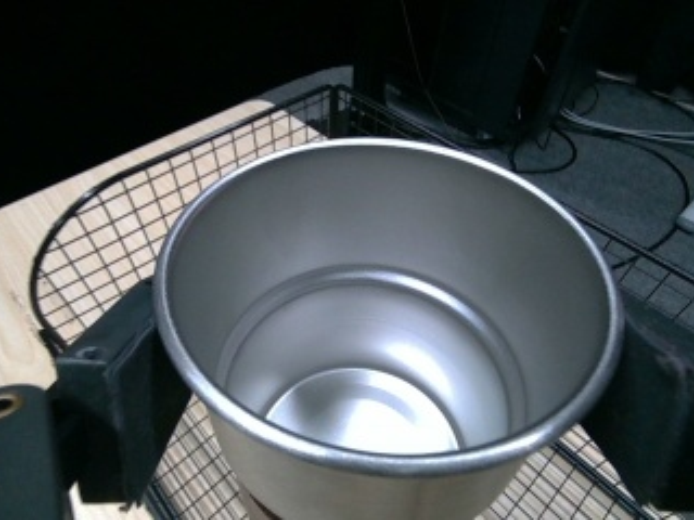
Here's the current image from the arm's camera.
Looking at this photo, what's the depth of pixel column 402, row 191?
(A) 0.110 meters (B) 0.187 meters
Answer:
(A) 0.110 meters
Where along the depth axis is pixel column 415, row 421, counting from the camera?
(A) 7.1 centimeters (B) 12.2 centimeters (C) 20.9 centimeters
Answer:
(B) 12.2 centimeters
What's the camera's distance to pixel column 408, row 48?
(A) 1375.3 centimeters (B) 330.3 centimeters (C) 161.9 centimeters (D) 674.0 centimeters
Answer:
(C) 161.9 centimeters
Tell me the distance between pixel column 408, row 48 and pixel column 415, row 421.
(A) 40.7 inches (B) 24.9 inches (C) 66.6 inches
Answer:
(C) 66.6 inches
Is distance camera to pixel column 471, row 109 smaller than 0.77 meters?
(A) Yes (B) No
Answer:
(B) No
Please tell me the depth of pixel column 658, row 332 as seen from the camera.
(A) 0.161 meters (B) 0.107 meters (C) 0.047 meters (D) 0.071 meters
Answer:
(D) 0.071 meters
